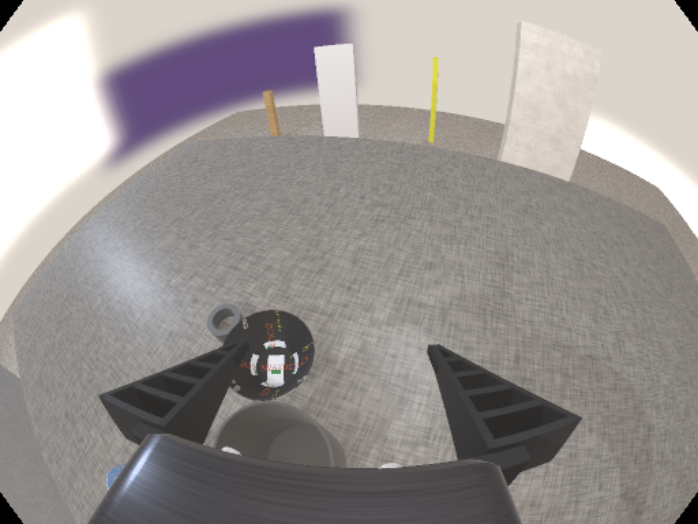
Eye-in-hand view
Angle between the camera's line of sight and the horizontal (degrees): 46°
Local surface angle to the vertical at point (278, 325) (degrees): 38°
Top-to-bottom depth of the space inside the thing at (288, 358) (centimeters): 3.5 cm
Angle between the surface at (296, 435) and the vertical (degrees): 89°
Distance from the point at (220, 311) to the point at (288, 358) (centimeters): 11.3 cm
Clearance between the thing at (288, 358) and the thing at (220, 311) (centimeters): 2.3 cm
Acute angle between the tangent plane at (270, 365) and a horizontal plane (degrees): 0°
